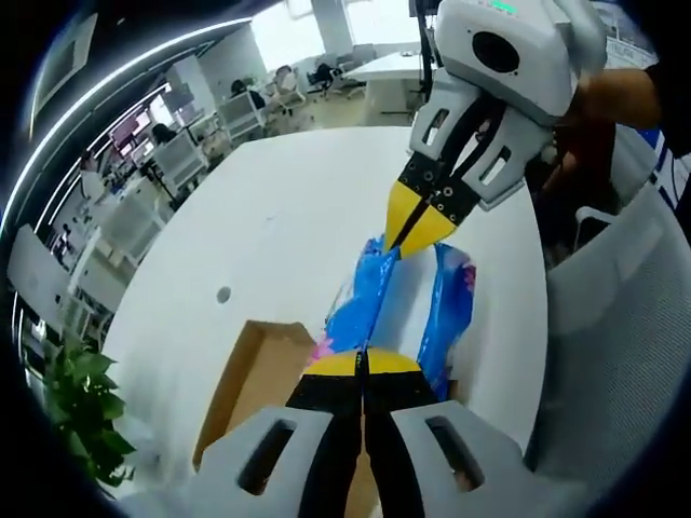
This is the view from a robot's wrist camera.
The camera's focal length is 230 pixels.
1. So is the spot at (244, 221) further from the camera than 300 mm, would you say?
yes
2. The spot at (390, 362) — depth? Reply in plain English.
From the viewpoint of this photo, the spot at (390, 362) is 92 mm away.
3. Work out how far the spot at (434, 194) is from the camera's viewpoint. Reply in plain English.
From the viewpoint of this photo, the spot at (434, 194) is 128 mm away.
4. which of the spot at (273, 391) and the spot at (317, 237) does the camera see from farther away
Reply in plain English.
Of the spot at (273, 391) and the spot at (317, 237), the one sitting further away is the spot at (317, 237).
